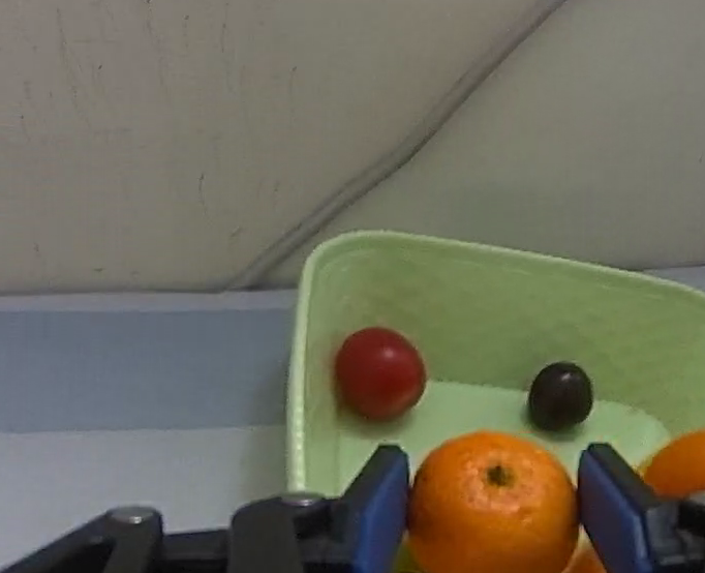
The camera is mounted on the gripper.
(1) Is pixel (502, 243) further back in the scene than the dark plum?
Solution: Yep.
(2) Is a light green basket in the frame?
Solution: Yep.
